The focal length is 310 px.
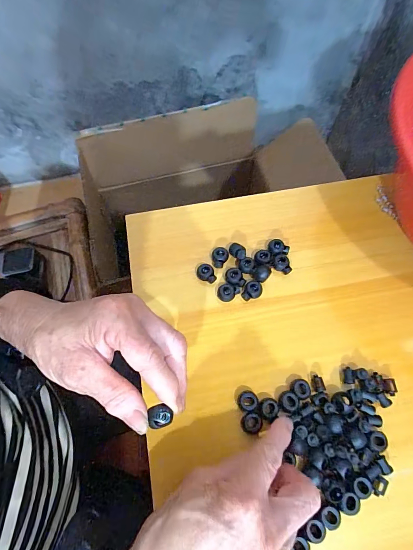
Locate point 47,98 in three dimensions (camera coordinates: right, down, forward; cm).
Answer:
(-40.2, -44.7, 79.4)

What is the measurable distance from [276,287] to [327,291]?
5.3 cm

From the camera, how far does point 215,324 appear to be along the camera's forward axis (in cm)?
30.9

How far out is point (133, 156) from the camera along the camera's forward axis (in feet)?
2.37

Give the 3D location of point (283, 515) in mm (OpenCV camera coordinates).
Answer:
(47, 148, 194)

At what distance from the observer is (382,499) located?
0.812 ft

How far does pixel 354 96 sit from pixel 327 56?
0.14m

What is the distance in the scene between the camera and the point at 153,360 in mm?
203

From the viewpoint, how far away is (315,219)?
0.36 m

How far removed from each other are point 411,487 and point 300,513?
0.12 metres

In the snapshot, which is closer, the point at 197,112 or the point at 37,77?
the point at 197,112

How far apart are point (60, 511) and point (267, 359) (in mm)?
224

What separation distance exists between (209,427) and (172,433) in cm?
3.2

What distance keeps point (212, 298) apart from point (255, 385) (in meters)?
0.09

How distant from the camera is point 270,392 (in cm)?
28.3

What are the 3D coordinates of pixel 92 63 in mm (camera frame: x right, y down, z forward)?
(-269, -498, 739)

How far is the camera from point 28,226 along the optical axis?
2.197 ft

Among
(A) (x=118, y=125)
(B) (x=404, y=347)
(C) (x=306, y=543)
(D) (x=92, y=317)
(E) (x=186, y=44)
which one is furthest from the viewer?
(E) (x=186, y=44)

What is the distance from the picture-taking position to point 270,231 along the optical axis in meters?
0.35

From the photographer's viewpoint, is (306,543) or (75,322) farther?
(306,543)

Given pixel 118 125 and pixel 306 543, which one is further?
pixel 118 125

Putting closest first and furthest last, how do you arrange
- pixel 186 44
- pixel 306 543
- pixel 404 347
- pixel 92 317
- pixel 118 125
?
pixel 92 317 < pixel 306 543 < pixel 404 347 < pixel 118 125 < pixel 186 44

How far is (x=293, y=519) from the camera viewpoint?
19.4 centimetres
